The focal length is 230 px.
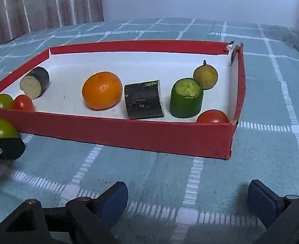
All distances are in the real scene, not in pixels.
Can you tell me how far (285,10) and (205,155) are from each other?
3.177ft

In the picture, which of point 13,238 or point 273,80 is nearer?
point 13,238

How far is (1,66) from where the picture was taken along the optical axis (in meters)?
0.476

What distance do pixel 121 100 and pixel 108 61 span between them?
0.122m

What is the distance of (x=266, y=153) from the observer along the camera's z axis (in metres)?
0.176

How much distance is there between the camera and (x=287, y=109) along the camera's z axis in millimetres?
223

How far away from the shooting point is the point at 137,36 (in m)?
0.492

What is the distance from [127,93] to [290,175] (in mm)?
157

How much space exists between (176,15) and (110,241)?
1.207 m

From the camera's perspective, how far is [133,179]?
17.5 cm

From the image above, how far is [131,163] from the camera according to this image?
187mm

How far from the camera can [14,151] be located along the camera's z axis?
188 millimetres

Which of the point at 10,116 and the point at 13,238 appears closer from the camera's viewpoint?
the point at 13,238

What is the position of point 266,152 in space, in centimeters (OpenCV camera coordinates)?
(9.5, 2.5, 17.8)

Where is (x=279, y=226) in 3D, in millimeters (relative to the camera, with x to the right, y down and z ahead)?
(41, 34, 64)

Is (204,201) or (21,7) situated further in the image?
(21,7)

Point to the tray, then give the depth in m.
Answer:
[115,137], 0.195 m

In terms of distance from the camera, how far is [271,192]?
0.335 ft
